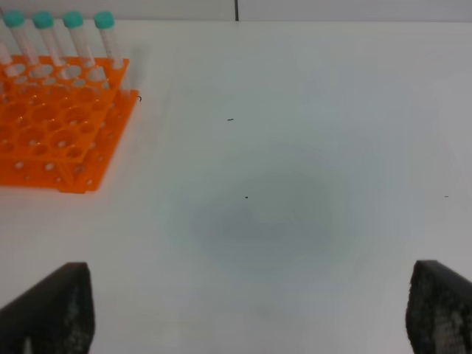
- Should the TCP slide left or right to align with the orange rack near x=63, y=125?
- Left.
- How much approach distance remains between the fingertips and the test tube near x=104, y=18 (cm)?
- 41.1 cm.
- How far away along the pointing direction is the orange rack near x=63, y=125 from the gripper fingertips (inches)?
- 14.0 in.
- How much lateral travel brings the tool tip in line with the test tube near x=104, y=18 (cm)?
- Left by 13.0 cm.
